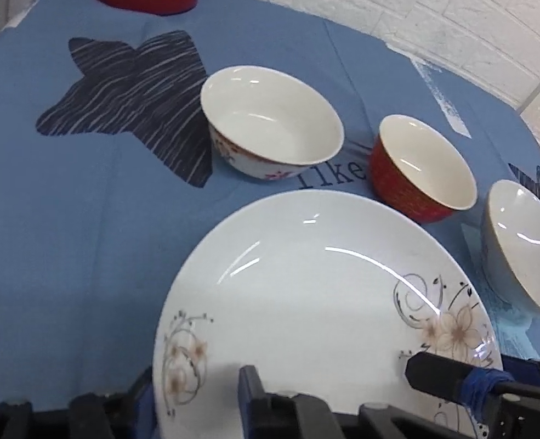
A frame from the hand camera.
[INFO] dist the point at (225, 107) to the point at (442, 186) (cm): 22
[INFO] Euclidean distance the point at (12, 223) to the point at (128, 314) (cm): 10
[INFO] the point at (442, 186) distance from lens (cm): 38
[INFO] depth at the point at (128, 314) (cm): 23
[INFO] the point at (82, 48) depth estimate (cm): 36
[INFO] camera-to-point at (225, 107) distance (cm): 32
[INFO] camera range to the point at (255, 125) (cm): 34
